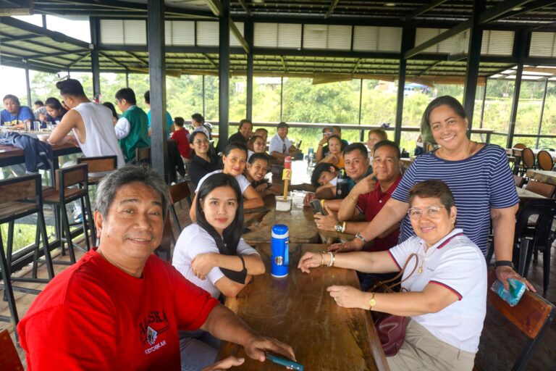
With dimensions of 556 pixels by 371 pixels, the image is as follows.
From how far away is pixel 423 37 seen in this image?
27.9ft

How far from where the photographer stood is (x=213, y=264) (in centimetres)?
136

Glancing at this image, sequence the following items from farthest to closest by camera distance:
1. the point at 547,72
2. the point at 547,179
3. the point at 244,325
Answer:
the point at 547,72 > the point at 547,179 > the point at 244,325

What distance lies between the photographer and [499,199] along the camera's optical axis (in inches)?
66.9

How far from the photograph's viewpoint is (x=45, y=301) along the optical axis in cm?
80

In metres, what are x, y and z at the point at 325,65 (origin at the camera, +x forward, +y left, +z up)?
(9.94, -1.37, 3.46)

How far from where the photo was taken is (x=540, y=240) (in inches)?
121

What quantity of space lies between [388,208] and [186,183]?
1.73 meters

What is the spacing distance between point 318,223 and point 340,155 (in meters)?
2.74

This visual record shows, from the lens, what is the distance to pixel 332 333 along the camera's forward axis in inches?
42.8

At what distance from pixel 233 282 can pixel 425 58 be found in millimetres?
9182

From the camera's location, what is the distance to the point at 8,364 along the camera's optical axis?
90cm

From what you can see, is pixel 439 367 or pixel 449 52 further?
pixel 449 52

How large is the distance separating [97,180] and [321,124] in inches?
299

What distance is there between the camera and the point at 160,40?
3.06 meters

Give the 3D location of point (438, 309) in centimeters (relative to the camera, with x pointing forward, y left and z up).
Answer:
(128, -59, -46)

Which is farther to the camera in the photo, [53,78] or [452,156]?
[53,78]

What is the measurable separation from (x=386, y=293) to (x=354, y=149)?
5.68 feet

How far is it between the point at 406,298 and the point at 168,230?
5.17 feet

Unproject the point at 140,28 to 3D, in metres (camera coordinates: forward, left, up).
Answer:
(8.75, 3.50, 3.98)

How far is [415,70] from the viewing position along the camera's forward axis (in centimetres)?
1034

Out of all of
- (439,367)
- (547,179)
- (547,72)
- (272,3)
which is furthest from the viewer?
(547,72)

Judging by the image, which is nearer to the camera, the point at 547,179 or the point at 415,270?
the point at 415,270
